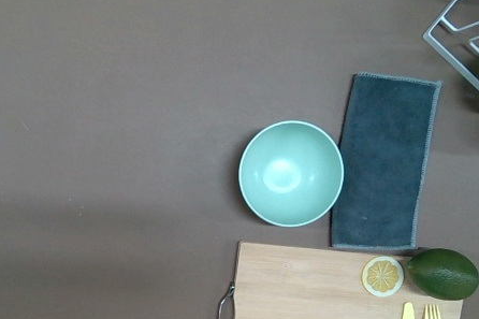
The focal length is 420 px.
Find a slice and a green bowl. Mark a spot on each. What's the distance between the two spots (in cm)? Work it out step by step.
Slice: at (383, 274), depth: about 58.0 cm
Green bowl: at (290, 164), depth: about 56.2 cm
Gap across the image: about 20.3 cm
Depth gap = 58.0 - 56.2 = 1.8 cm
Total distance = sqrt(gap across the image^2 + depth gap^2) = sqrt(20.3^2 + 1.8^2) = 20.4 cm
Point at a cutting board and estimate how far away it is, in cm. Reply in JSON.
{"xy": [305, 309], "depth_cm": 58.7}
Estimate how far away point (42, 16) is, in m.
0.545
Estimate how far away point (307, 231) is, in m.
0.586
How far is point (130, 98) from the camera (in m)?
0.559
